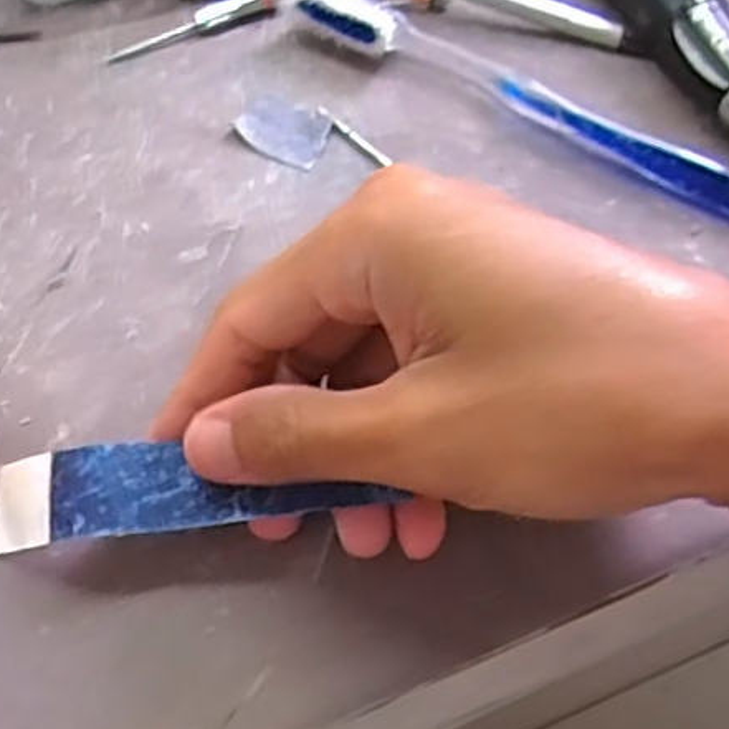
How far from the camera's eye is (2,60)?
312mm

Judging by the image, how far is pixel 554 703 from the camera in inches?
38.17

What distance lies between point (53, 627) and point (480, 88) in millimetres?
207

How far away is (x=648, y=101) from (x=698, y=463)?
18.5 centimetres

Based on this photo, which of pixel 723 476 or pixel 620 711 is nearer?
pixel 723 476

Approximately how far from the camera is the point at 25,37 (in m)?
0.318

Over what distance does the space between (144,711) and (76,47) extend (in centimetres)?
21.2

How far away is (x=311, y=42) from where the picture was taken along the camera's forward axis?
323 mm

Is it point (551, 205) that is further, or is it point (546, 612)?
point (551, 205)

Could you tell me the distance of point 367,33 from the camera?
309 mm

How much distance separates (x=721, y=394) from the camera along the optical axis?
166 millimetres

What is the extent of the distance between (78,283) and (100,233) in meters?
0.018

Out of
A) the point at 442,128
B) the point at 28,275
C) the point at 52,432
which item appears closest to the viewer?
the point at 52,432

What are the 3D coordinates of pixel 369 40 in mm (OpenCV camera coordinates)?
(2, -105, 310)

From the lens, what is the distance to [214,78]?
1.023 feet

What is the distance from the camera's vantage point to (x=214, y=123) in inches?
11.86

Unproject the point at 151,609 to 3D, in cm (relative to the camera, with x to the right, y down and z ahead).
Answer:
(-4.8, 5.5, 22.0)

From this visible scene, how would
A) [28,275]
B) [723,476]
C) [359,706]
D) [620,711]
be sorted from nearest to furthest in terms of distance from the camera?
[723,476]
[359,706]
[28,275]
[620,711]

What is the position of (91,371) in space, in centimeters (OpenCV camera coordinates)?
(-7.0, 0.2, 25.3)

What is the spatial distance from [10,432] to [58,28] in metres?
0.151

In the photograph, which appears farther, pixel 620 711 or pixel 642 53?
pixel 620 711

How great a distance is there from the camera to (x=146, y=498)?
21.8 centimetres

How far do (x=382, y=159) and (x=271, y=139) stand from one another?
0.035 m
